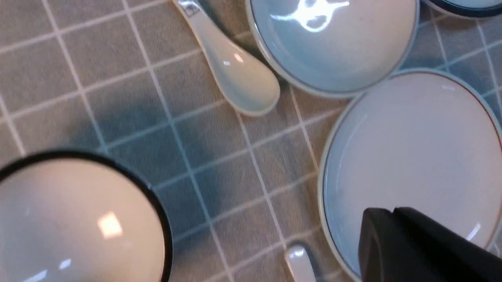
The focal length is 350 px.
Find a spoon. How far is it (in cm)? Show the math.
Location: (297, 255)
Edges: (289, 268), (310, 261)
Size in pixels = √((310 - 289)² + (268 - 261)²) = 22 px
Actual size ≈ 1.8 cm
Depth = focal length · actual size / size in pixels = 350 · 1.8 / 22 = 28.6 cm
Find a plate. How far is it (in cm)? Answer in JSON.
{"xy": [412, 156], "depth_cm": 29.4}
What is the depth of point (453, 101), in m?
0.295
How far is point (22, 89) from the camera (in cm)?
22.7
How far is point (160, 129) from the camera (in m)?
0.249
